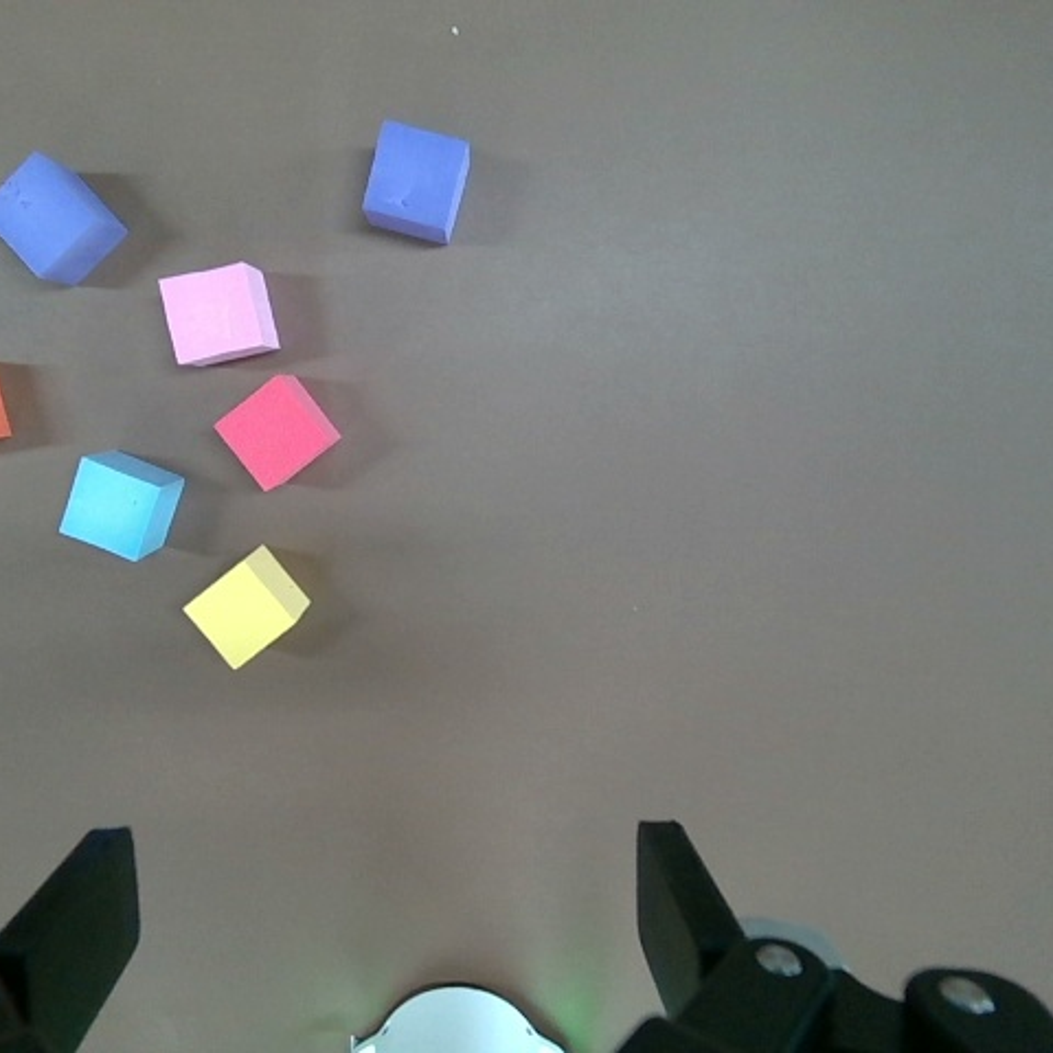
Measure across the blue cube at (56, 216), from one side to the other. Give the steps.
Real size: about 6.8 cm
Opposite edges: (19, 255), (87, 186)
Size in pixels = sqrt((87 - 19)^2 + (255 - 186)^2) = 97 px
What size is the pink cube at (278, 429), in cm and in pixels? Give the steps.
Real size: about 6.6 cm
Opposite edges: (242, 459), (314, 402)
Size in pixels = sqrt((314 - 242)^2 + (459 - 402)^2) = 92 px
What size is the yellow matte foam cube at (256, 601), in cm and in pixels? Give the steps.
Real size: about 7.5 cm
Opposite edges: (209, 639), (288, 576)
Size in pixels = sqrt((288 - 209)^2 + (639 - 576)^2) = 101 px
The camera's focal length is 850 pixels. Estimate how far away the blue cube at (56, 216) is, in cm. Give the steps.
Distance from the camera = focal length * real size / size in pixels = 850 * 6.8 / 97 = 59.6 cm
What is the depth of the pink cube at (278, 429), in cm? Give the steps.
Distance from the camera = focal length * real size / size in pixels = 850 * 6.6 / 92 = 61.0 cm
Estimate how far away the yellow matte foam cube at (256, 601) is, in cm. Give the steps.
Distance from the camera = focal length * real size / size in pixels = 850 * 7.5 / 101 = 63.1 cm
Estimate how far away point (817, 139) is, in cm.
61.2
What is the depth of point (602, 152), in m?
0.619
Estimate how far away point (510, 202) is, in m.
0.627
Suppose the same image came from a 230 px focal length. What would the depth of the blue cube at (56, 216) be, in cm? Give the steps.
Distance from the camera = focal length * real size / size in pixels = 230 * 6.8 / 97 = 16.1 cm
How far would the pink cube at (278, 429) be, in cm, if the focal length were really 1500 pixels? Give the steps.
Distance from the camera = focal length * real size / size in pixels = 1500 * 6.6 / 92 = 107.6 cm
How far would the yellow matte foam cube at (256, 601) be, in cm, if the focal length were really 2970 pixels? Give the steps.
Distance from the camera = focal length * real size / size in pixels = 2970 * 7.5 / 101 = 220.5 cm
